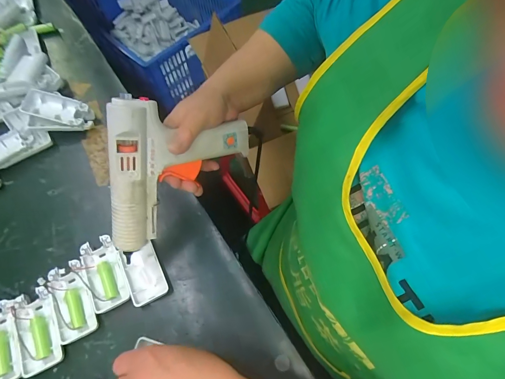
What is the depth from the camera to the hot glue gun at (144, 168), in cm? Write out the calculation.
Edge pixels: (130, 94), (130, 252)
True size across the view ≈ 18.5 cm
Apparent size = 252 - 94 = 158 px
Focal length ≈ 300 px
Depth = focal length * true size / apparent size = 300 * 18.5 / 158 = 35.1 cm
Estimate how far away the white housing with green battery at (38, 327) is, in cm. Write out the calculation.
Edge pixels: (36, 288), (47, 369)
True size across the view ≈ 10.0 cm
Apparent size = sqrt((47 - 36)^2 + (369 - 288)^2) = 82 px
Depth = focal length * true size / apparent size = 300 * 10.0 / 82 = 36.6 cm
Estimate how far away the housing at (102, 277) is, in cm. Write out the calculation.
Edge pixels: (87, 241), (112, 309)
True size across the view ≈ 9.4 cm
Apparent size = sqrt((112 - 87)^2 + (309 - 241)^2) = 72 px
Depth = focal length * true size / apparent size = 300 * 9.4 / 72 = 39.2 cm
